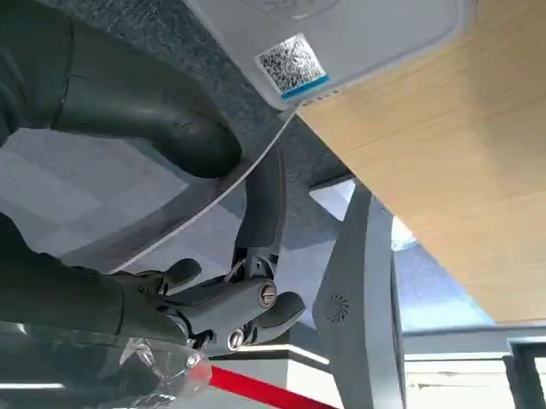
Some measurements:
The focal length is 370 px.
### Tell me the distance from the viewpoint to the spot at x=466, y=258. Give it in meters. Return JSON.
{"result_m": 0.344}

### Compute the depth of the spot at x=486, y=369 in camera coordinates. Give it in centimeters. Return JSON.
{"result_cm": 301.9}

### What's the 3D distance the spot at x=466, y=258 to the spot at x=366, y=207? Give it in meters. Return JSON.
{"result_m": 1.018}

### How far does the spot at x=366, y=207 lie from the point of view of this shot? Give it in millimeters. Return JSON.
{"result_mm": 1349}

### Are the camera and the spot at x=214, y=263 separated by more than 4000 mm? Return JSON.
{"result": false}

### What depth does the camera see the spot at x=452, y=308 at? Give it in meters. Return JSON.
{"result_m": 2.670}

